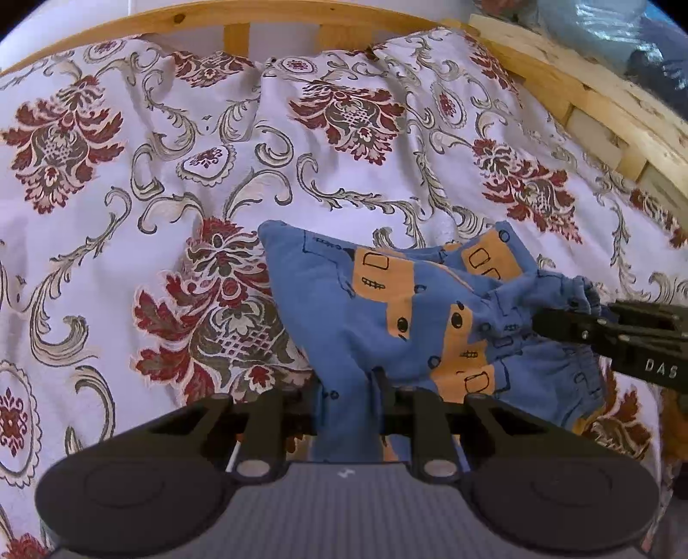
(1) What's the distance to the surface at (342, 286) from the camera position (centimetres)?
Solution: 18.1 centimetres
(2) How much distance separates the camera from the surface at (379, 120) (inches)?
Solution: 14.1 inches
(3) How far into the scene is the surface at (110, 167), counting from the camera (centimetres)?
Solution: 23.3 centimetres
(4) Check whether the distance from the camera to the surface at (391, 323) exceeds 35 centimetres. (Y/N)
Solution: N
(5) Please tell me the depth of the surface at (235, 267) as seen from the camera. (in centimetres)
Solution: 23.4 centimetres
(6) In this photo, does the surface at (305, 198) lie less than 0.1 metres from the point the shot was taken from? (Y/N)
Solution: N
